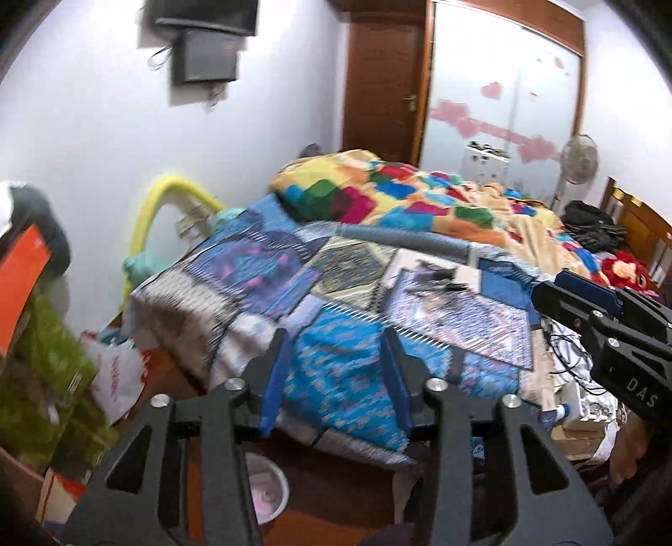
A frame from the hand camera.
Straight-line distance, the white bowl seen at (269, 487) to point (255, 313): 518 millimeters.
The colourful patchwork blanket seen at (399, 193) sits 884 millimeters from the camera.
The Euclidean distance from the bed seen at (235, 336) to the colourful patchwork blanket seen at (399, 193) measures 743 millimeters.
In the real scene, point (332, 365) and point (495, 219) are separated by 701 millimeters, point to point.
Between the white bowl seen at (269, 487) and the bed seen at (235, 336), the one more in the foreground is the bed.
